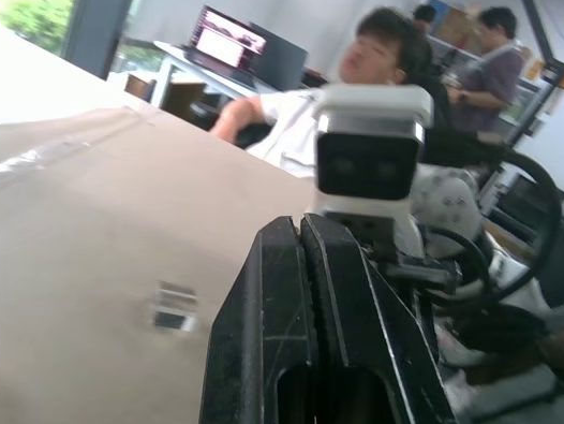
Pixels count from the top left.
Which object lies further away from the lens, point (102, 155) or point (403, 50)?
A. point (403, 50)
B. point (102, 155)
Answer: A
When you look at this picture and think about how far things are from the camera, which would you say is nearer, point (147, 319) or point (35, 73)?
A. point (35, 73)
B. point (147, 319)
Answer: B
What's the depth to point (190, 339)?
A. 290 mm
B. 66 mm
C. 177 mm
D. 108 mm
Answer: A
